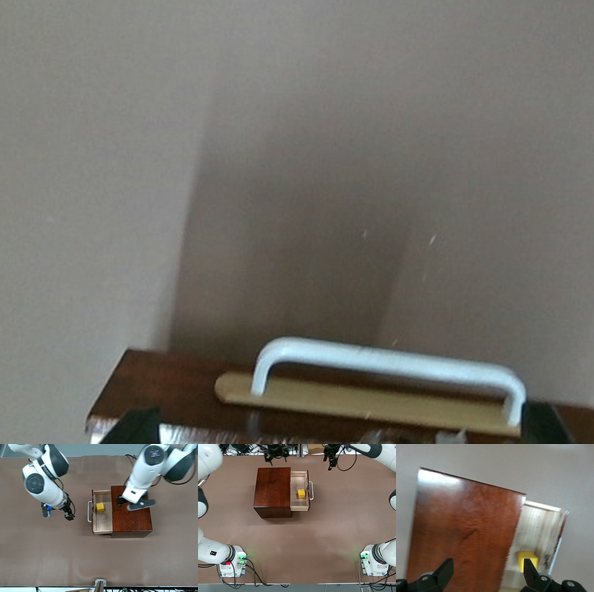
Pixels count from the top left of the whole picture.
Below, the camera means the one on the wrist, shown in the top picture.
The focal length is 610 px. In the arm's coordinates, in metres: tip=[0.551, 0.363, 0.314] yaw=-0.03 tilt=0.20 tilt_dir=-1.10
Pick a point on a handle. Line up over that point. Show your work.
Handle: pixel (388, 367)
Going straight down, the gripper lands at: (325, 155)
Gap right in the image ≈ 0.031 m
Gap up in the image ≈ -0.093 m
Image right, in the arm's axes = (cos(yaw), sin(yaw)) = (cos(-0.03), sin(-0.03)) = (1.000, -0.030)
Image up, in the arm's axes = (-sin(yaw), cos(yaw)) = (0.030, 1.000)
Move = gap right × image right + gap up × image up = 0.031 × (1.000, -0.030) + (-0.093) × (0.030, 1.000) = (0.028, -0.094) m
Goal = tip + move = (0.551, 0.363) + (0.028, -0.094) = (0.579, 0.269) m
Distance to move = √(0.028² + (-0.094)²) = 0.098 m
Lined up before the move (within 0.02 m)? 0.098 ≥ 0.02, so no
